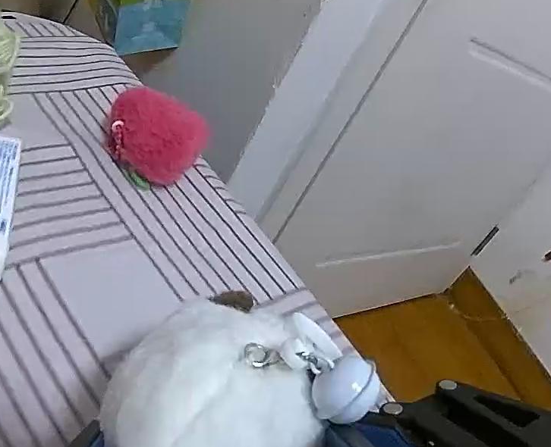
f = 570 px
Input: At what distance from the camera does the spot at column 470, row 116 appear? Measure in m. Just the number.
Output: 0.95
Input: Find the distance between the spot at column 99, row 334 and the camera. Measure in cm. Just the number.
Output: 23
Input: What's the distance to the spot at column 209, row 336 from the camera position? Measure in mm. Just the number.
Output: 150
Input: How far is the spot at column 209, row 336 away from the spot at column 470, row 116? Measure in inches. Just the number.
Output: 36
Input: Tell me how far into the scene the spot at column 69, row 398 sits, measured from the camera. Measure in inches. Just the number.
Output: 8
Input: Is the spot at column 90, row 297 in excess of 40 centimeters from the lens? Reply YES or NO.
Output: NO
